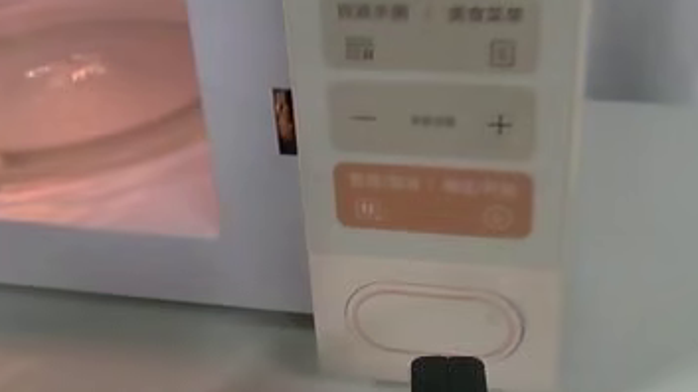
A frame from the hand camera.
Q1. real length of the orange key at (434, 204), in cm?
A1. I make the orange key at (434, 204) about 5.9 cm.

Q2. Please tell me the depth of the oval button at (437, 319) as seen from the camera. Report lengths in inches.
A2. Close to 9.9 in.

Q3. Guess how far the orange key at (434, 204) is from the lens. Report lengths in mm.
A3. Maybe 231 mm.

